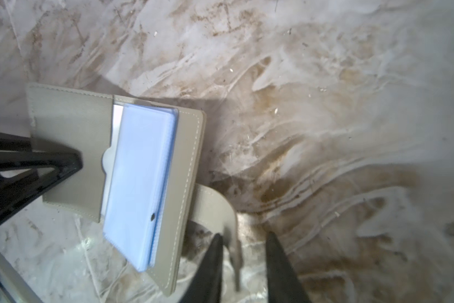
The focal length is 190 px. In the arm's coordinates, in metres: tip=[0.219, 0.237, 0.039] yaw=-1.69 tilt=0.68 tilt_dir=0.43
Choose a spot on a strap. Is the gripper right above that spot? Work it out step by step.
Strap: pixel (222, 205)
Going straight down, the gripper lands at: (254, 229)
Error right in the picture: about -0.014 m
Error up in the picture: about 0.015 m
Picture right, in the arm's axes = (cos(yaw), sin(yaw)) = (cos(-1.69), sin(-1.69)) = (-0.119, -0.993)
Picture up, in the arm's axes = (-sin(yaw), cos(yaw)) = (0.993, -0.119)
Move = error right * picture right + error up * picture up = -0.014 * (-0.119, -0.993) + 0.015 * (0.993, -0.119) = (0.017, 0.012) m
New position = tip + move = (0.219, 0.237) + (0.017, 0.012) = (0.236, 0.249) m
Distance to move = sqrt(0.017^2 + 0.012^2) = 0.021 m
Lined up (within 0.02 m)? 0.021 >= 0.02, so no
